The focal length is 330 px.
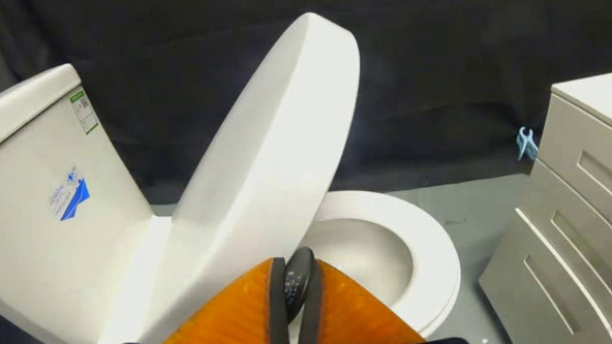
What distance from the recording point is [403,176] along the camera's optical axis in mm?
1396

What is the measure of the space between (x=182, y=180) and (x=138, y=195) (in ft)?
2.56

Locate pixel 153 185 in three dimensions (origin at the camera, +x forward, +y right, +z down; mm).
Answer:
(1380, -674, 89)

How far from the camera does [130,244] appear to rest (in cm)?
54.4

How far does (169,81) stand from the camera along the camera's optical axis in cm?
102.9

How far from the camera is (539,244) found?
516 mm

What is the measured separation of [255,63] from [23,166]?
832 mm

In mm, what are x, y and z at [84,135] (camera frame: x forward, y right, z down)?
(456, -362, -53)

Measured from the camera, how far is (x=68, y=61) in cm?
92.7

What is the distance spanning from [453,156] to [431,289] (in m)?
1.04

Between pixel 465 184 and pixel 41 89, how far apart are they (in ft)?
5.07

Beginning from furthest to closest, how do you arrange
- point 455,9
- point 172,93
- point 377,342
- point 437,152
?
point 437,152, point 172,93, point 455,9, point 377,342

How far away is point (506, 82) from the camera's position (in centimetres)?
107.3

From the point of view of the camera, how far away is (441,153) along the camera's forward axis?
4.317ft

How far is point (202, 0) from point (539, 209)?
3.525 feet

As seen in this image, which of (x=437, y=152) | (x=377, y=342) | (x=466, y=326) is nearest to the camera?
(x=377, y=342)

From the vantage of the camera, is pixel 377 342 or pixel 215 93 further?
pixel 215 93

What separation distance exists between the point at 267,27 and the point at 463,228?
1088 millimetres

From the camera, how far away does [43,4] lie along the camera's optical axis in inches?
29.05

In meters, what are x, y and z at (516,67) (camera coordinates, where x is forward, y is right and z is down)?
(1.026, 0.816, -0.415)

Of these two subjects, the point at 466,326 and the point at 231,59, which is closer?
the point at 466,326

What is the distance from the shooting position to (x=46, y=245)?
1.073 ft

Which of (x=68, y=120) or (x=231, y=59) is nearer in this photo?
(x=68, y=120)
